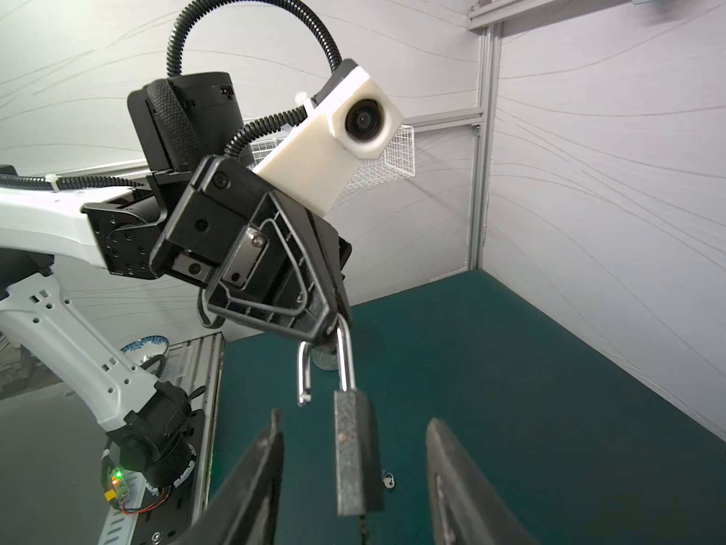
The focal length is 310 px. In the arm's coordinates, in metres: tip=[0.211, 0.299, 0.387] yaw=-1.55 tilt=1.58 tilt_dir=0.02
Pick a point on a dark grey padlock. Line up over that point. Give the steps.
Dark grey padlock: at (358, 458)
Spot straight below the gripper: (351, 437)
Offset right in the image ~ 0.002 m
Offset up in the image ~ -0.011 m
Image right, in the arm's axes = (cos(yaw), sin(yaw)) = (cos(-1.55), sin(-1.55)) = (0.021, -1.000)
Image up, in the arm's axes = (-sin(yaw), cos(yaw)) = (1.000, 0.021)
Move = offset right * image right + offset up * image up = 0.002 * (0.021, -1.000) + (-0.011) * (1.000, 0.021) = (-0.011, -0.002) m
New position = tip + move = (0.211, 0.299) + (-0.011, -0.002) = (0.200, 0.297) m
Distance to move = sqrt((-0.011)**2 + (-0.002)**2) = 0.011 m
Lined up already (within 0.02 m)? 0.011 < 0.02, so yes
